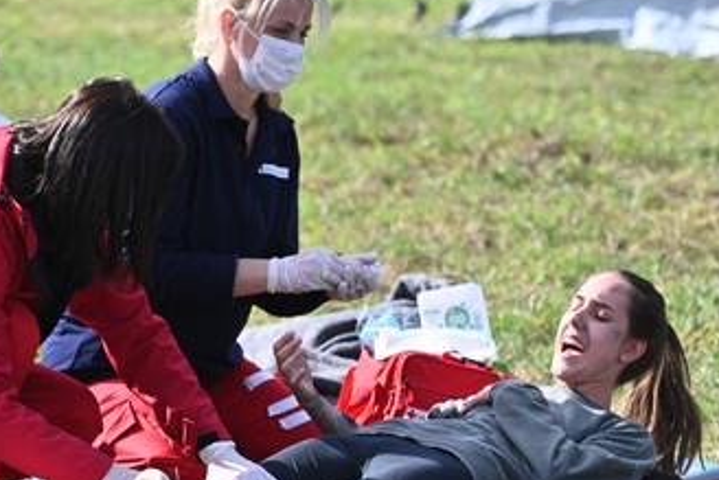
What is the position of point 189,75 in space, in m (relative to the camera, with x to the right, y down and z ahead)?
(-0.39, -0.37, 9.37)

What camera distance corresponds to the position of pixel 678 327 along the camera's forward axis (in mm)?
12810

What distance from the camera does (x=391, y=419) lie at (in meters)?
9.38

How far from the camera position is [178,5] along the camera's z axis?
83.7 feet

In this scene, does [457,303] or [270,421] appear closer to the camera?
[270,421]

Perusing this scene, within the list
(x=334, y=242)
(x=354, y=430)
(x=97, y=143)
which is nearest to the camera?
(x=97, y=143)

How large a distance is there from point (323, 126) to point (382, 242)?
3.07m

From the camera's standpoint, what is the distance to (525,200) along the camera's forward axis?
15.7 m

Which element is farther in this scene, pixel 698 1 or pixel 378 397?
pixel 698 1

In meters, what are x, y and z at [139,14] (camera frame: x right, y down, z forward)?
(-1.32, -1.35, 24.61)

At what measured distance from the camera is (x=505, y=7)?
2311 cm

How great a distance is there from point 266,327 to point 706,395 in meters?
1.29

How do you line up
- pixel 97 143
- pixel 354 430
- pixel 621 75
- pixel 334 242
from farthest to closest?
pixel 621 75, pixel 334 242, pixel 354 430, pixel 97 143

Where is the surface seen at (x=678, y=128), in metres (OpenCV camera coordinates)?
(1.38, -0.48, 17.83)

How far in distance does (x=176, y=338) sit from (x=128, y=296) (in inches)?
31.8

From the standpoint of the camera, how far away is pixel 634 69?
68.0 feet

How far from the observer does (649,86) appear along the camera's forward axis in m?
19.8

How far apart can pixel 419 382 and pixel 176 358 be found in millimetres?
1559

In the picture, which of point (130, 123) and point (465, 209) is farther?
point (465, 209)

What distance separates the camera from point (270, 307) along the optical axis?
9600 millimetres

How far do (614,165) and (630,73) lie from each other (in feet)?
12.4

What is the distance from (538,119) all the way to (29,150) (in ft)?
33.4

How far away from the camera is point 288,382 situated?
959cm
